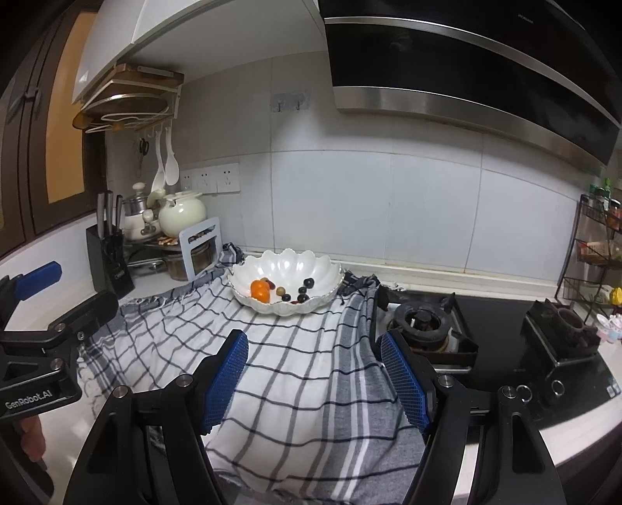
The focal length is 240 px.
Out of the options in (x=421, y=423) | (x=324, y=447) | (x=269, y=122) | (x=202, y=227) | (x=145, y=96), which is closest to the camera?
(x=421, y=423)

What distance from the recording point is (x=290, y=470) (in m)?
0.215

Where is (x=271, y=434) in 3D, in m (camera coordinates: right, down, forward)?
(-0.058, 0.228, 0.266)

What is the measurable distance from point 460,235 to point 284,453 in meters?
0.647

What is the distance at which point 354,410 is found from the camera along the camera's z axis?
294 millimetres

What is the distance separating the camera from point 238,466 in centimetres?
21.4

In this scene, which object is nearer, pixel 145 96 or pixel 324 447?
pixel 324 447

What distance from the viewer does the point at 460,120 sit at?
38.6 cm

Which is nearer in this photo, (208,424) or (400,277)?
(208,424)

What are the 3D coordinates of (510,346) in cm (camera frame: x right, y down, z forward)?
(43.3, 17.5, 37.4)

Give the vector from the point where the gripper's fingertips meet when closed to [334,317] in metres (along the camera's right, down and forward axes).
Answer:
(0.044, 0.075, 0.388)

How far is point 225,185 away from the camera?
0.684 metres

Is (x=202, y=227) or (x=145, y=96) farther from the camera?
(x=202, y=227)

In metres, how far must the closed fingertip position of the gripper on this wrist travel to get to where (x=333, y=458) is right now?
0.229

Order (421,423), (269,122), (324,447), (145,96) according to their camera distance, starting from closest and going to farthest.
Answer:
(421,423) < (324,447) < (145,96) < (269,122)

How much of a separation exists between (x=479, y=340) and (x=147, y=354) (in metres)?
0.695

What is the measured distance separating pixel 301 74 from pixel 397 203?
0.449 metres

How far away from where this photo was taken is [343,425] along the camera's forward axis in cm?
27.2

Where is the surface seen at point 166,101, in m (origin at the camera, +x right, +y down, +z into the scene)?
(-0.430, -0.482, 0.472)

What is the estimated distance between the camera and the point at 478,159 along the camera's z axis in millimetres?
474

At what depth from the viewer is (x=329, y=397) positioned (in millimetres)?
314

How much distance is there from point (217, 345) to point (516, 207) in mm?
837

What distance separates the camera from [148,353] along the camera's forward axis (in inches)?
14.86

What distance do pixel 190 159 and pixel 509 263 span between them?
1.086m

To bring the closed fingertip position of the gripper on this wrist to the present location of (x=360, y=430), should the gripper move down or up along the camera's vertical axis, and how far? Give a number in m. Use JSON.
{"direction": "down", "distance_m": 0.182}

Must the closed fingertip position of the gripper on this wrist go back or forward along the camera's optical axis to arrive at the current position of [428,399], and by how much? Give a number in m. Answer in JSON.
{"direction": "back", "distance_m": 0.061}

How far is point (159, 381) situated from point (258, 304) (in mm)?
250
